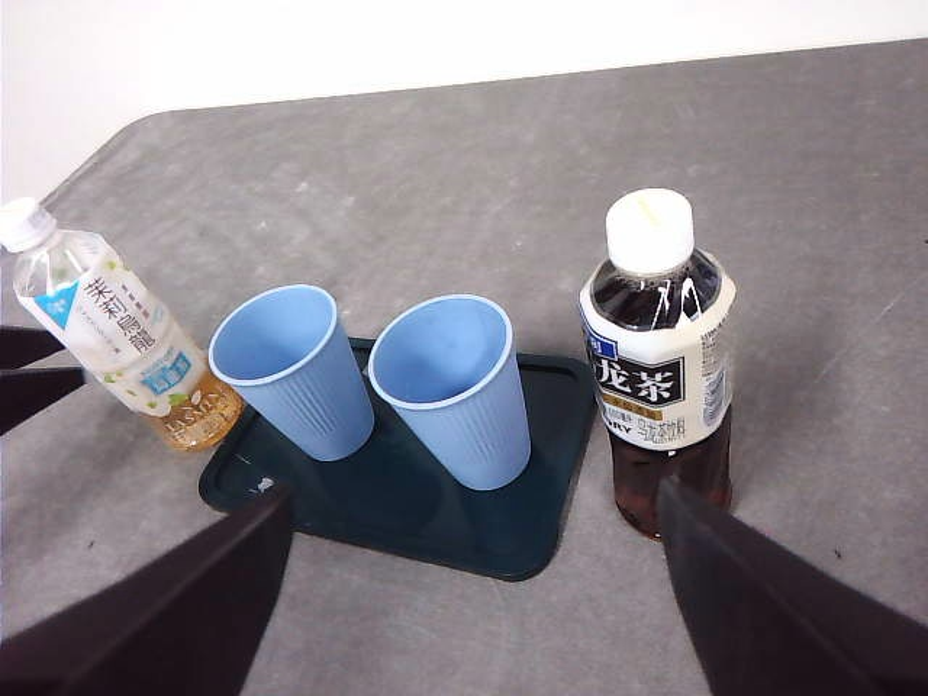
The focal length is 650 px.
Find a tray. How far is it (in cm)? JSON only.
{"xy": [422, 509], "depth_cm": 41.1}
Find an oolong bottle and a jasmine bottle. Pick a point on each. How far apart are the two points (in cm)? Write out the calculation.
Oolong bottle: at (661, 363), depth ≈ 25.1 cm
Jasmine bottle: at (122, 357), depth ≈ 42.4 cm
Offset in the image plane ≈ 29.9 cm
Depth offset = 42.4 - 25.1 = 17.3 cm
Total distance = √(offset in the image plane² + depth offset²) = √(29.9² + 17.3²) = 34.5 cm
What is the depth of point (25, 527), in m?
0.491
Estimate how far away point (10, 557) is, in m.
0.476
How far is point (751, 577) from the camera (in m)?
0.087
